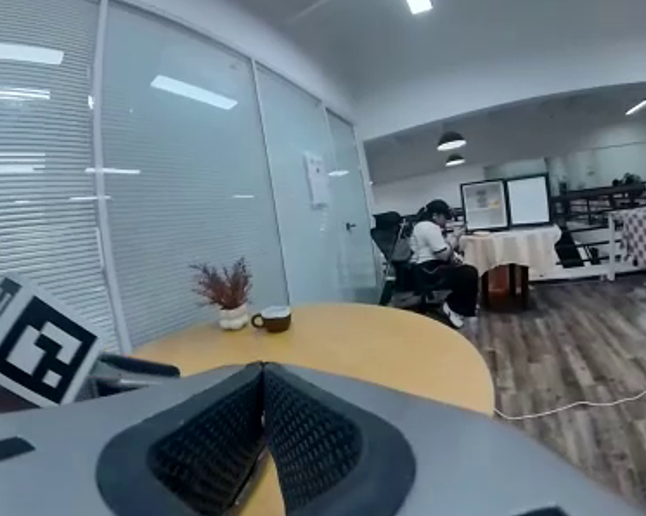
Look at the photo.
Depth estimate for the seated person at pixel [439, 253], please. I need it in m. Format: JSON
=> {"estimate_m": 2.12}
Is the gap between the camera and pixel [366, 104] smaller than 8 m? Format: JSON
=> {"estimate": true}
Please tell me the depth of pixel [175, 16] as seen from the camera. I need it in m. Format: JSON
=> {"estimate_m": 0.95}
